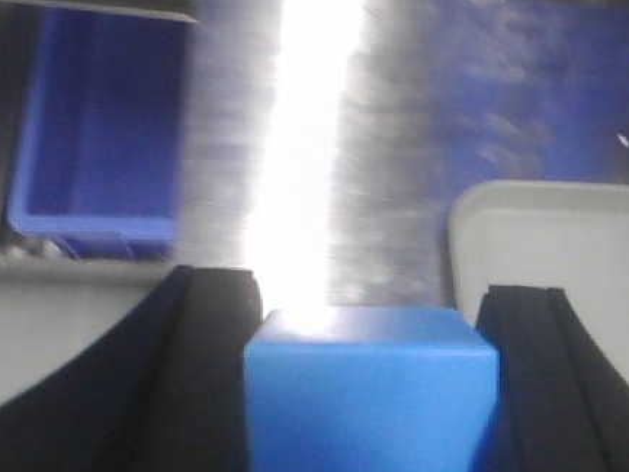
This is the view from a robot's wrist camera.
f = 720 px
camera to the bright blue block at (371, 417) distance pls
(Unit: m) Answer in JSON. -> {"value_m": 0.091}
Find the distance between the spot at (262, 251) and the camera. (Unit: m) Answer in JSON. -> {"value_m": 0.357}
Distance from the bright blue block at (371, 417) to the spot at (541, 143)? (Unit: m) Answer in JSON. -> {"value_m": 0.339}
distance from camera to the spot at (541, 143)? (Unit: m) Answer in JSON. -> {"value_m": 0.399}
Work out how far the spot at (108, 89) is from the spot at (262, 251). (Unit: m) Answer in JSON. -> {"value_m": 0.789}
